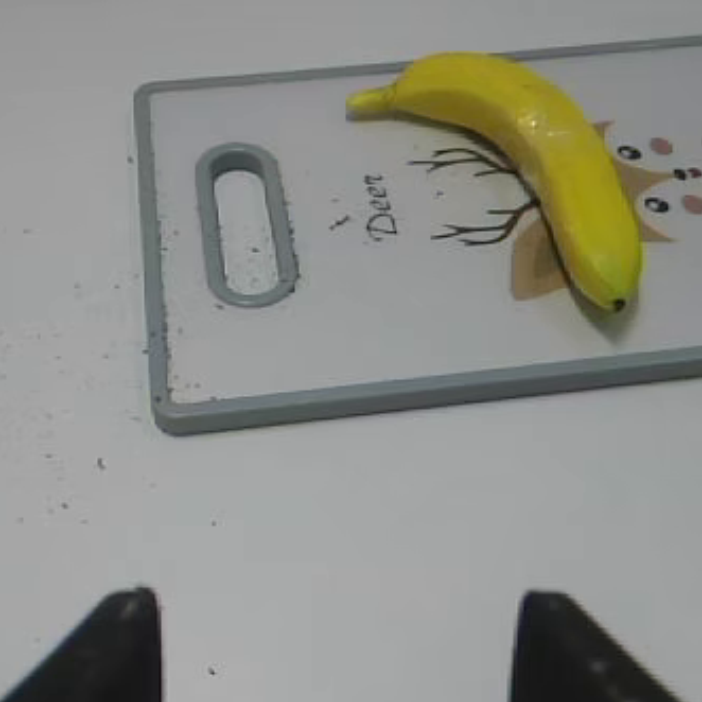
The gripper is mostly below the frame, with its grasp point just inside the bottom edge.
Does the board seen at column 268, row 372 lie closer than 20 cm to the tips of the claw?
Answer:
no
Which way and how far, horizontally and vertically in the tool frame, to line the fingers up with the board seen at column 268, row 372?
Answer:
left by 2.4 cm / down by 7.0 cm
